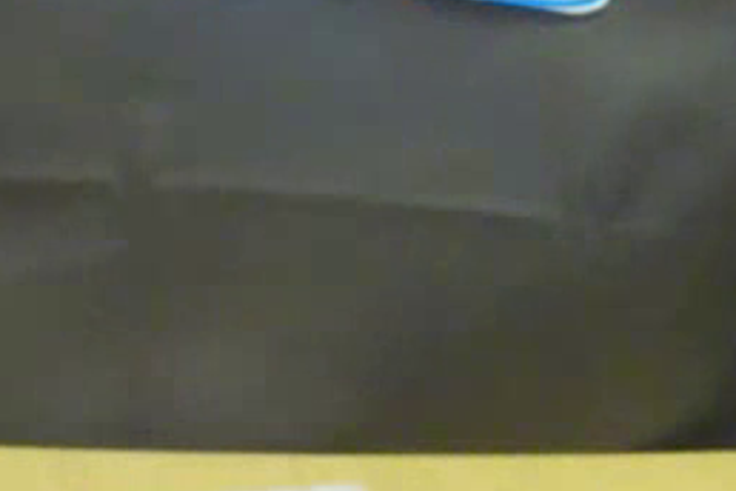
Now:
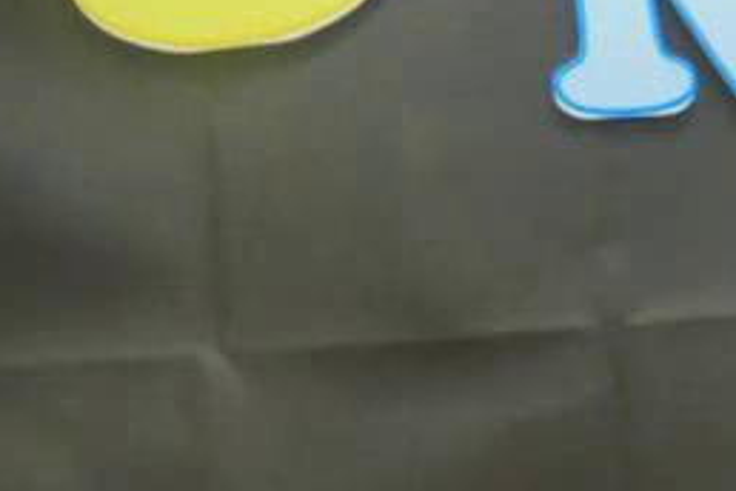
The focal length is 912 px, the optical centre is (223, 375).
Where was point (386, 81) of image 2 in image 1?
out of view
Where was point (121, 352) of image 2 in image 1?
out of view
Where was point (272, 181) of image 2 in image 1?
out of view
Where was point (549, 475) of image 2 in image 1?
[45, 337]
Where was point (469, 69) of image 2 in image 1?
out of view
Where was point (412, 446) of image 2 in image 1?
out of view
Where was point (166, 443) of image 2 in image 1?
out of view
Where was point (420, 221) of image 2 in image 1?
out of view
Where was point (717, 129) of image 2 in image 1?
out of view
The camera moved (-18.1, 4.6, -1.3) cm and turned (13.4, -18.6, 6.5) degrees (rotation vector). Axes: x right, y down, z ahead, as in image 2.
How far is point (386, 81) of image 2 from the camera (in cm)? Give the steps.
Match in image 1: out of view, so can't triangulate
Depth ≈ 73.1 cm
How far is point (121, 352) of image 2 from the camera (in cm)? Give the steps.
Match in image 1: out of view, so can't triangulate
Depth ≈ 79.3 cm
